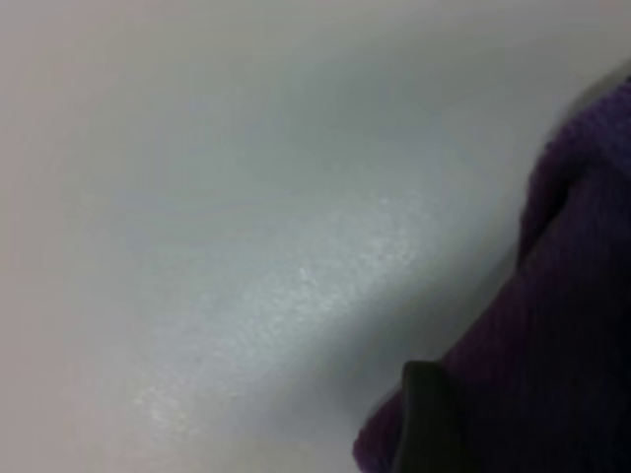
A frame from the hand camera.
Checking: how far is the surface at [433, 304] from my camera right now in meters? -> 0.140m
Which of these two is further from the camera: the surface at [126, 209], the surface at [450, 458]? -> The surface at [126, 209]
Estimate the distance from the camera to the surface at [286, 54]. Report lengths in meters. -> 0.139m
